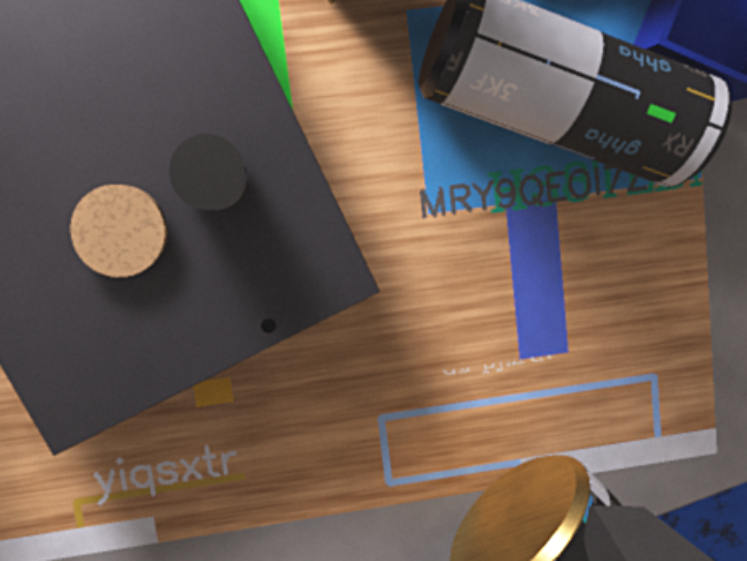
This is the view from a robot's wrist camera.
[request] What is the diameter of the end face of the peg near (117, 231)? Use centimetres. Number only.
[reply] 3.7
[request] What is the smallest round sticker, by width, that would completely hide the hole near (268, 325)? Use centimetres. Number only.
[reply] 0.7
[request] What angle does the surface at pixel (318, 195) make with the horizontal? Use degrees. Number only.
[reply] 0
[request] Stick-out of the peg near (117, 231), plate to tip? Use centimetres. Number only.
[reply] 1.0
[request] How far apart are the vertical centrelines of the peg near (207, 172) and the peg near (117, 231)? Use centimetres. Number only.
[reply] 4.4
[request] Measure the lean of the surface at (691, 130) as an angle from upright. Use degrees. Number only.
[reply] 77
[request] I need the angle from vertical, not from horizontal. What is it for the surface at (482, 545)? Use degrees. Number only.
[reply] 0
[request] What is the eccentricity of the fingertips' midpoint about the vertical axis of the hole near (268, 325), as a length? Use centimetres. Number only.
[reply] 0.8
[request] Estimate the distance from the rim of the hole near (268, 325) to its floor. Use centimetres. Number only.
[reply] 0.9
